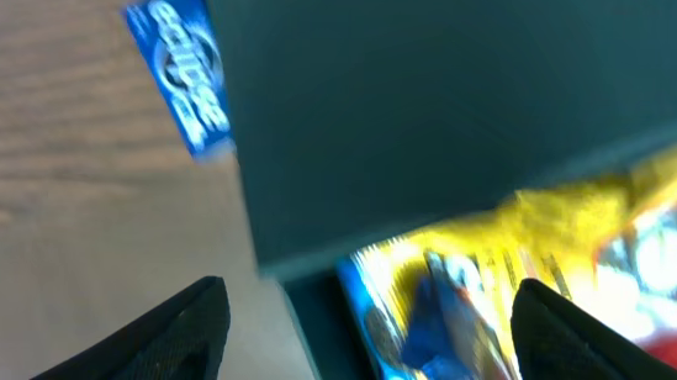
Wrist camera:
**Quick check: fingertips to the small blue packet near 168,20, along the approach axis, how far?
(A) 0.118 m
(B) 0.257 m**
A

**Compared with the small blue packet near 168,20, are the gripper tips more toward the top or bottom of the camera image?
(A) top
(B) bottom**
B

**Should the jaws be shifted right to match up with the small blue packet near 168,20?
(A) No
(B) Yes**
A

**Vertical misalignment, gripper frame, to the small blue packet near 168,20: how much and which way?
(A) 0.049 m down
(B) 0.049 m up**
B

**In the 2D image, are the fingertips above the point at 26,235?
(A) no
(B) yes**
A

